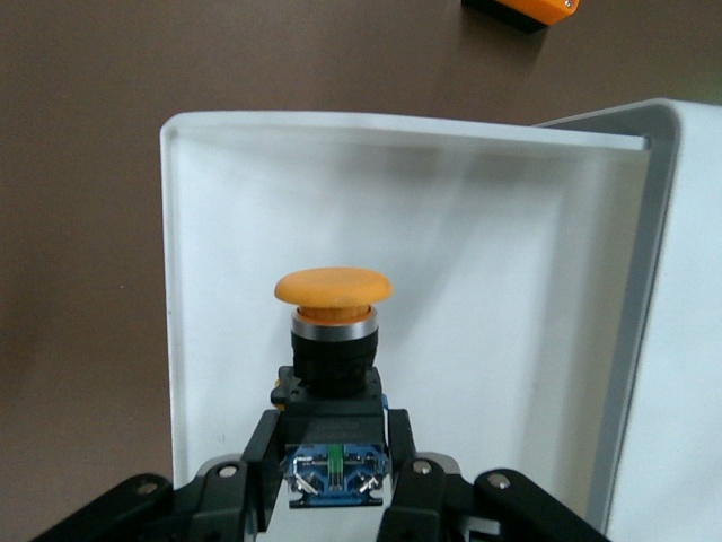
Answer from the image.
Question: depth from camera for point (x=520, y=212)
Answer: 203mm

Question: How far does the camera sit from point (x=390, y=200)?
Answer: 200mm

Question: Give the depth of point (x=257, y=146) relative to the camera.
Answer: 181mm

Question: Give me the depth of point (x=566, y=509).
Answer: 97mm

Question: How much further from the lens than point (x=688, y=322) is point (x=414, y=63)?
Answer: 236mm

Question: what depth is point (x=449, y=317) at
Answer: 220mm

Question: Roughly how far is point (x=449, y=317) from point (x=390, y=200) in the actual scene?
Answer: 67mm

